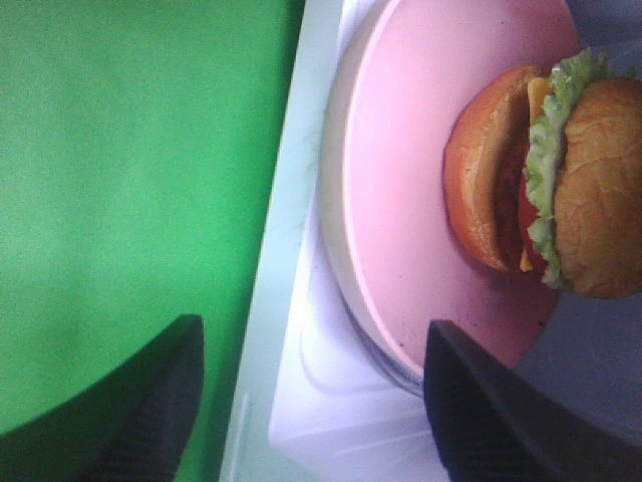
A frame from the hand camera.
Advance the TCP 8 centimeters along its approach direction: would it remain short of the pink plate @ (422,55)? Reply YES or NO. YES.
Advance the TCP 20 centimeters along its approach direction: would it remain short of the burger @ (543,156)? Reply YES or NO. NO.
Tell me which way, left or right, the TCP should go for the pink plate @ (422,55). My answer: right.
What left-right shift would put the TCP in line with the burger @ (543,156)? From here, 92 millimeters right.
